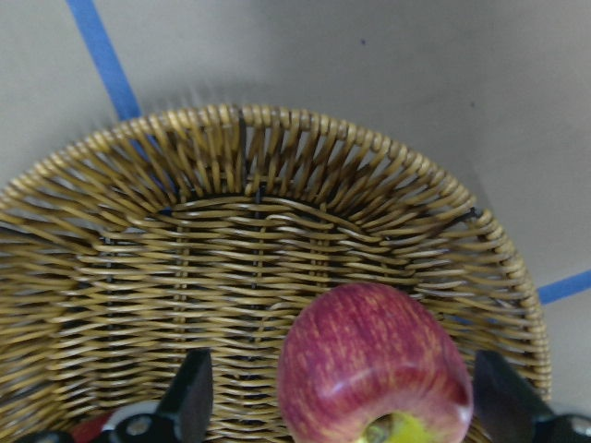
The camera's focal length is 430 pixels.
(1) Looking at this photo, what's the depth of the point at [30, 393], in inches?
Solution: approximately 7.3 in
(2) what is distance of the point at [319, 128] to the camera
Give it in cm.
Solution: approximately 14.2 cm
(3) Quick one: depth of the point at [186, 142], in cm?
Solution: approximately 14.9 cm
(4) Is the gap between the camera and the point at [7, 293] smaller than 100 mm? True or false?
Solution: false
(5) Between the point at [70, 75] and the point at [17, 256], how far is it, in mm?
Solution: approximately 73 mm
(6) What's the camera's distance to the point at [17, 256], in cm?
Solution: approximately 16.0 cm
